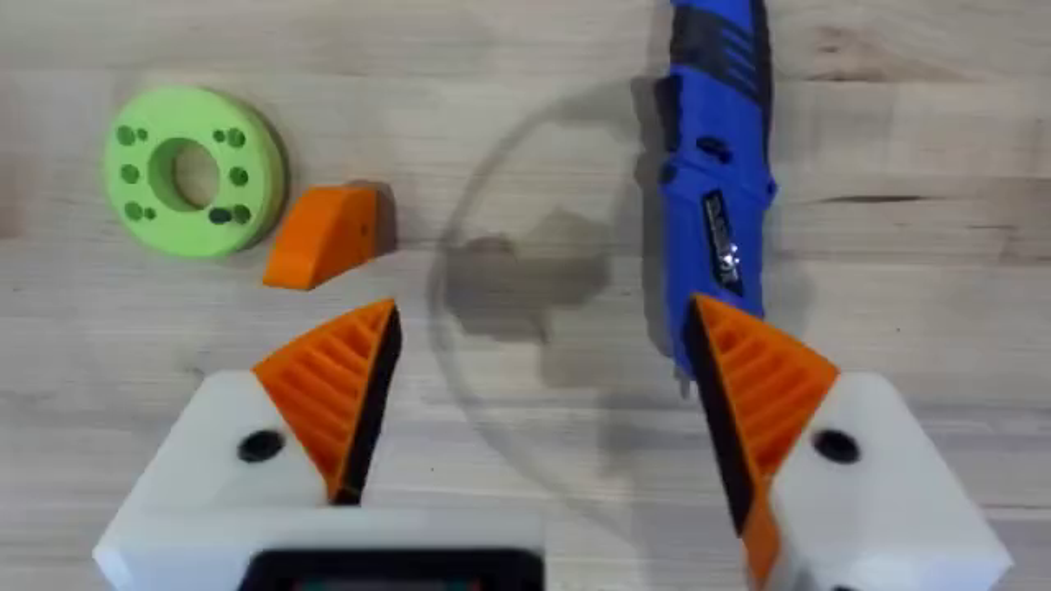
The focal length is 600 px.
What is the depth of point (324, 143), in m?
0.32
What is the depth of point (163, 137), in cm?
30.4
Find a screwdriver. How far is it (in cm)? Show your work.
Pixel: (718, 181)
Edge pixels: (661, 187), (774, 182)
Size in the image = sqrt((774 - 661)**2 + (187 - 182)**2) = 113 px
True size ~ 5.3 cm
Distance from the camera = focal length * true size / size in the image = 600 * 5.3 / 113 = 28.1 cm
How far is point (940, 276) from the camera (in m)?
0.32
